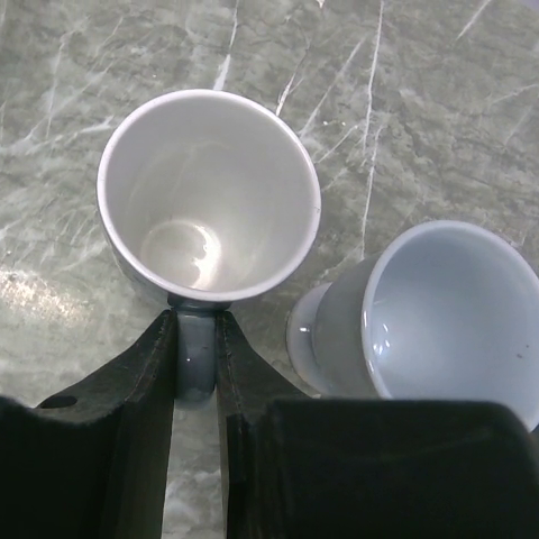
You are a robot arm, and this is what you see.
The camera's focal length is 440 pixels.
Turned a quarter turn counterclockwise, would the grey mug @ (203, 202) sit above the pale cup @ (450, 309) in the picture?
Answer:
no
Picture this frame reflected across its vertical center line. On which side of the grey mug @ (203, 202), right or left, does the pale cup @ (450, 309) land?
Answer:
left
